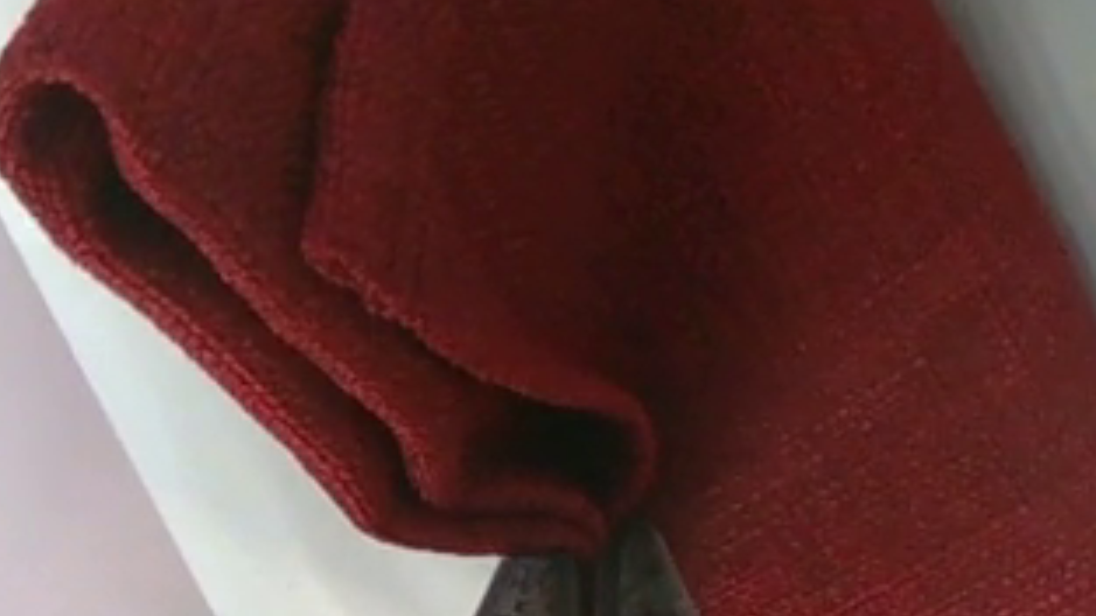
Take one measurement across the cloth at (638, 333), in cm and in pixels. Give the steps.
Physical span ≈ 6.7 cm
Edges: (336, 496), (1002, 137)
Span in pixels = √((1002 − 336)² + (496 − 137)²) = 757 px
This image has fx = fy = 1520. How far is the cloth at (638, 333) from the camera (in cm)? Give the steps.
Depth = focal length × physical span / span in pixels = 1520 × 6.7 / 757 = 13.5 cm
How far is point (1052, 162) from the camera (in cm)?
14.1
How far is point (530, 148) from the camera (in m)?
0.13
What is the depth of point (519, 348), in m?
0.13
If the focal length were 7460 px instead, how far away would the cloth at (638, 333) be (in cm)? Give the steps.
Depth = focal length × physical span / span in pixels = 7460 × 6.7 / 757 = 66.0 cm
